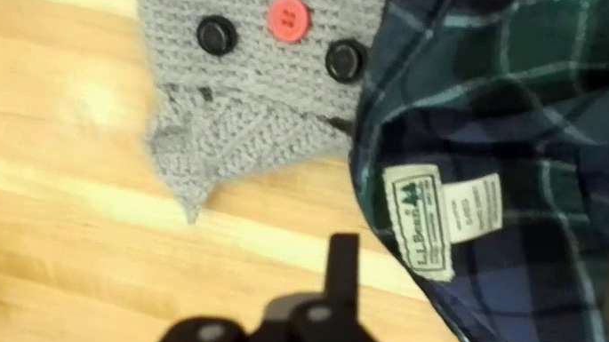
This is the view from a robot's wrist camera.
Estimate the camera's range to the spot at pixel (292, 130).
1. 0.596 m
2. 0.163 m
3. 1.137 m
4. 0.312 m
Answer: 4
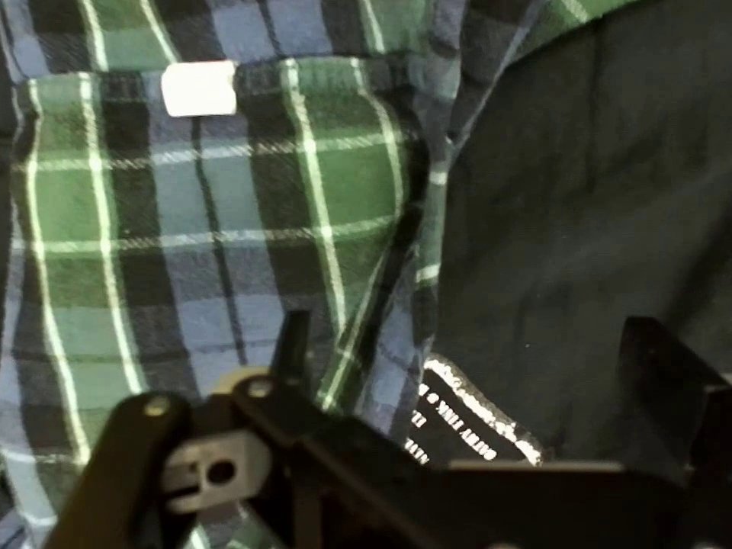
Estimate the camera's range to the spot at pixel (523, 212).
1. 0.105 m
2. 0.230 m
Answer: 2
